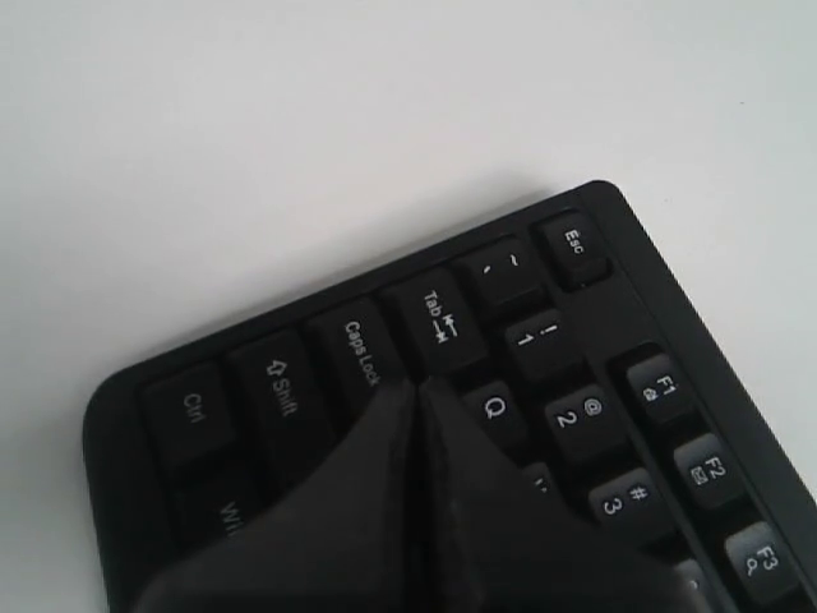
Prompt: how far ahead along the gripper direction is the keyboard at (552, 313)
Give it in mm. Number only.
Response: 33

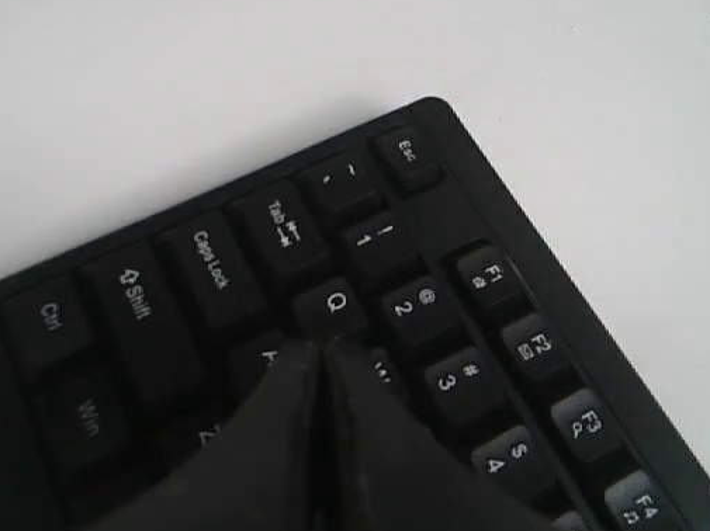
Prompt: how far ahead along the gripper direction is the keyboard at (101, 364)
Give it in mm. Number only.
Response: 35

